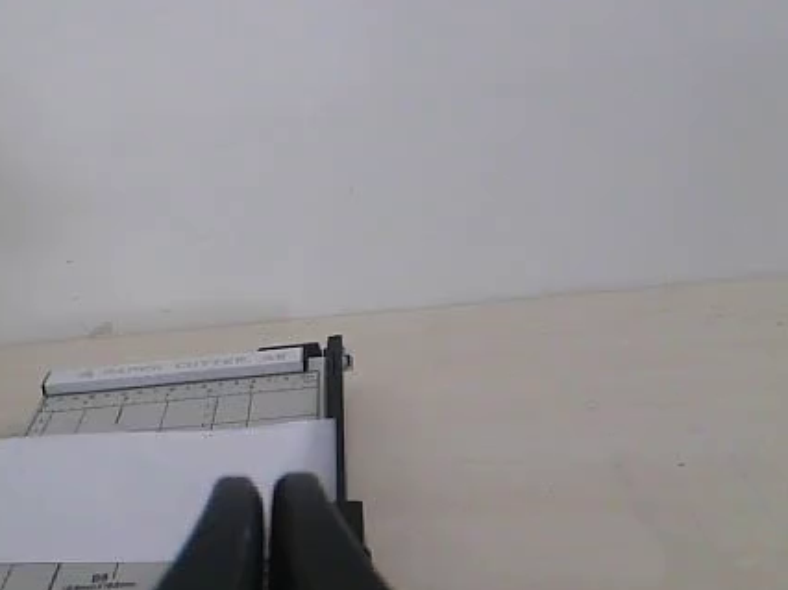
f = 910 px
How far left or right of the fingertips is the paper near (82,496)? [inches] Left by 3.6 inches.
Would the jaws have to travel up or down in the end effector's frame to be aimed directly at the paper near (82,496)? Down.
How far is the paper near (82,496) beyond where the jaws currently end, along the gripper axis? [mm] 302 millimeters.
